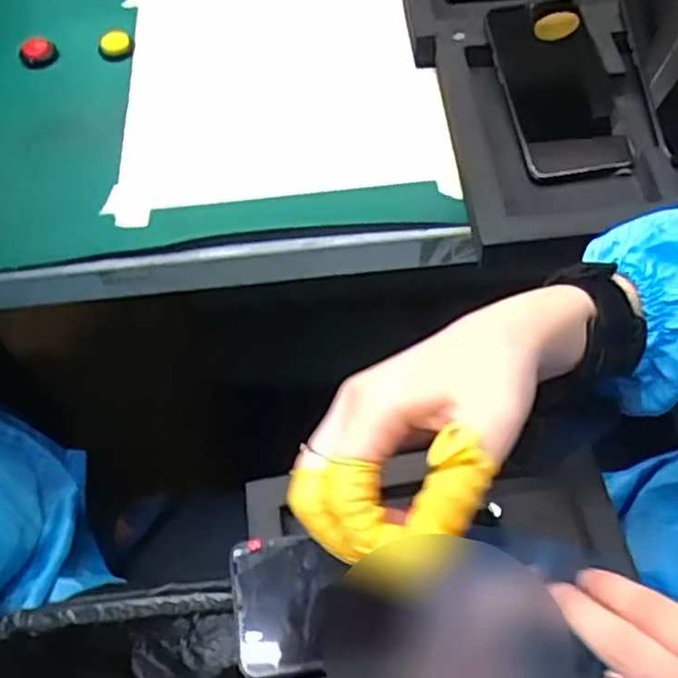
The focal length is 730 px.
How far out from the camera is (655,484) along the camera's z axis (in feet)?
1.733

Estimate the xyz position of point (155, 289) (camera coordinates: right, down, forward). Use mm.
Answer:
(-136, -37, 548)

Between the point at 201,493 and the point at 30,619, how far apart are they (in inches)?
26.31

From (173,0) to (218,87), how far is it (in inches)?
4.08

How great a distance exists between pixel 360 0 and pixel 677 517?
56.9cm

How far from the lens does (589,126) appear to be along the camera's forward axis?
4.210ft

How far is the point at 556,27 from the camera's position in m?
1.036

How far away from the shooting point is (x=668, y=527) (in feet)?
1.585

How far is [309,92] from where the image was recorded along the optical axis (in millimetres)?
834

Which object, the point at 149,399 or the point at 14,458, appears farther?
the point at 149,399

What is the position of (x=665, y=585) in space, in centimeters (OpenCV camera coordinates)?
(21.0, 15.8, 45.8)

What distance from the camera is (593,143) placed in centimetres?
123.5

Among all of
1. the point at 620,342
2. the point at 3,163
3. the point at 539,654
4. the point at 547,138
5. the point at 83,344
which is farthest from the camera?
the point at 547,138

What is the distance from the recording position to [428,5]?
664 millimetres

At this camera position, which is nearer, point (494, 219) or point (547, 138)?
point (494, 219)

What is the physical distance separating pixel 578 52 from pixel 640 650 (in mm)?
1054

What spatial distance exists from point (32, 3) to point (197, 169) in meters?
0.238

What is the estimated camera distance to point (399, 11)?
0.716 m

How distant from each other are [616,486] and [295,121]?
0.558 meters

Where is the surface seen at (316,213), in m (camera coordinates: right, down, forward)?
(-0.016, -0.090, 0.523)

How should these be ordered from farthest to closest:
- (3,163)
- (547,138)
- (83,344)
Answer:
1. (547,138)
2. (83,344)
3. (3,163)

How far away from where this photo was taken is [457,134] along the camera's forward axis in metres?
0.537

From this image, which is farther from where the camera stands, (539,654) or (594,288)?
(539,654)
